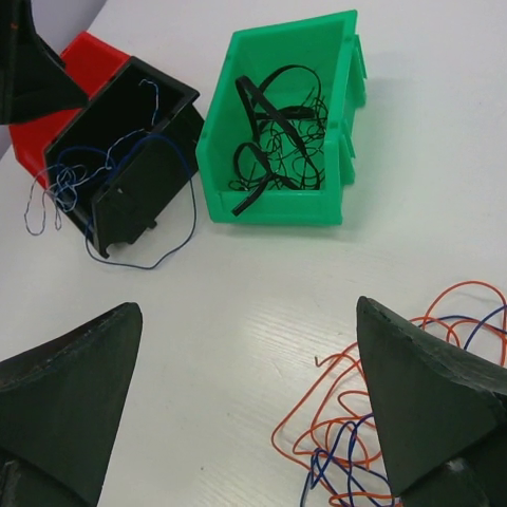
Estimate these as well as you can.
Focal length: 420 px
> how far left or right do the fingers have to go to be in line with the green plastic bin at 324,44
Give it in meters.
right by 0.063 m
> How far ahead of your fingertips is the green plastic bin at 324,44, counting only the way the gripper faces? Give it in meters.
roughly 0.304 m
